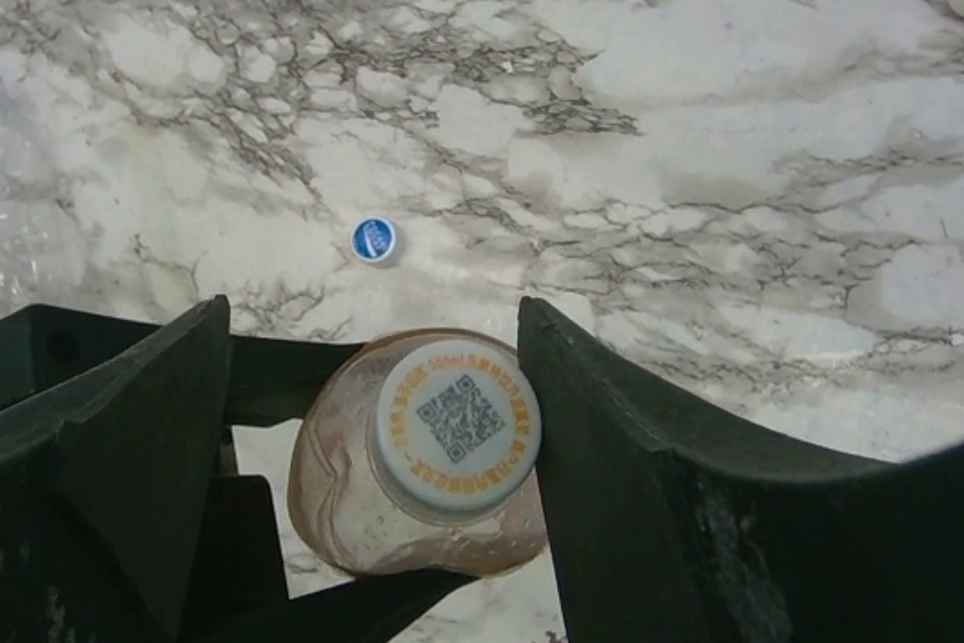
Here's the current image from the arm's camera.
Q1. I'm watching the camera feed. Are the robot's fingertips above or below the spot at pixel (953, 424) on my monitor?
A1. above

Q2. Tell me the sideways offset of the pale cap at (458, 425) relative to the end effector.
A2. right by 1.6 centimetres

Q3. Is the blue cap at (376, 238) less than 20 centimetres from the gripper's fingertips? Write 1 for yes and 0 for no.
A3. 0

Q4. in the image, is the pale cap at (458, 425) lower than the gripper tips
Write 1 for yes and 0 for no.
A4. 1

